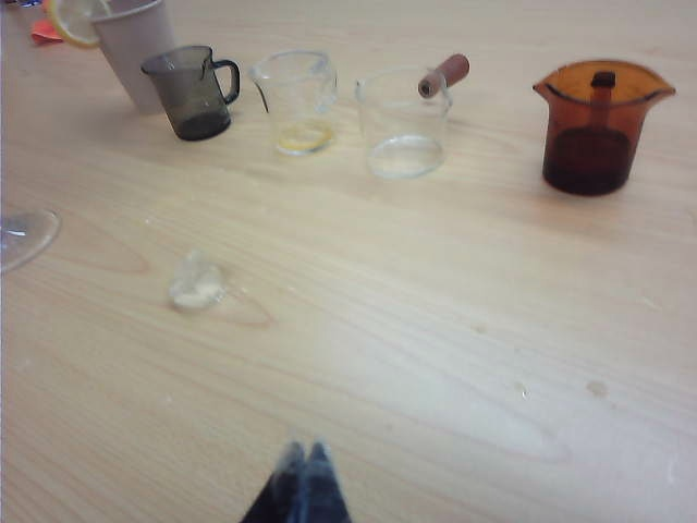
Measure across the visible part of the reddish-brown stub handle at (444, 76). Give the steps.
Physical span ≈ 4.3 cm
Edge pixels: (421, 95), (466, 59)
Span in pixels = √((466 − 421)² + (95 − 59)²) = 58 px
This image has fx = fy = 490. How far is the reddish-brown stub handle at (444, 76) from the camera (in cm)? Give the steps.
Distance = focal length × physical span / span in pixels = 490 × 4.3 / 58 = 36.3 cm
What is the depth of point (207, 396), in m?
0.236
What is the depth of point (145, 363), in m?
0.256
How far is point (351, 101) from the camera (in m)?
0.446
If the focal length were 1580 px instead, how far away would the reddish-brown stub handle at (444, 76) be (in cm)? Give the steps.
Distance = focal length × physical span / span in pixels = 1580 × 4.3 / 58 = 117.1 cm
